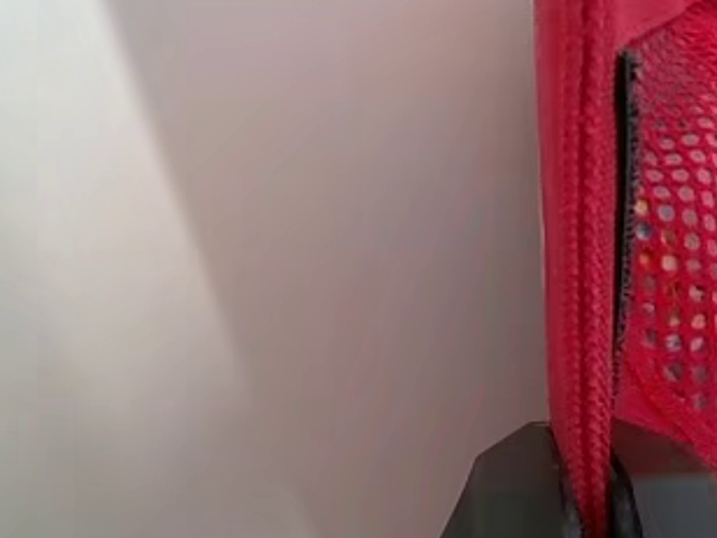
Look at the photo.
Say which is nearer to the lens: point (38, 45) or point (580, 154).
point (580, 154)
Can you tell how far point (52, 483) is from the camera? In centimeters, please. No need to be exact. Leave out the unit.
9
What's the z-distance of point (131, 110) from the camera? In centimeters, please. No need to be exact. Leave out the unit.
10
